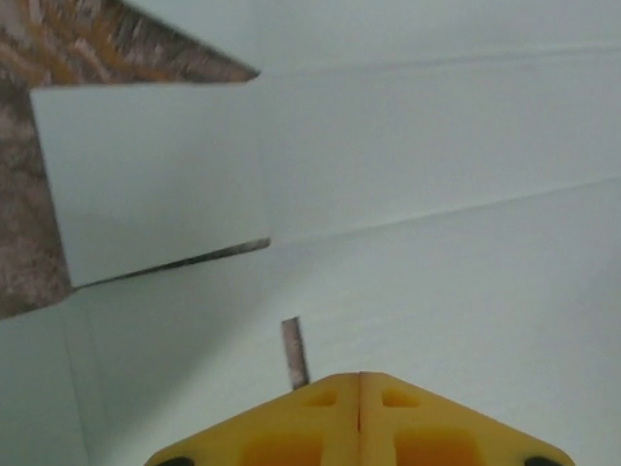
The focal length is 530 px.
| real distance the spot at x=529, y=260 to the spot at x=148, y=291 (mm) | 105 |
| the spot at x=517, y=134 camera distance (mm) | 148 |
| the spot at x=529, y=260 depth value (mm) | 152 |
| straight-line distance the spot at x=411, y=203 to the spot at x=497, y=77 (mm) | 45 |
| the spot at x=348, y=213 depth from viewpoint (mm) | 134 |
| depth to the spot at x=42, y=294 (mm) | 115 |
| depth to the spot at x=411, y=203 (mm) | 139 |
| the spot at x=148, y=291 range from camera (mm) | 121 |
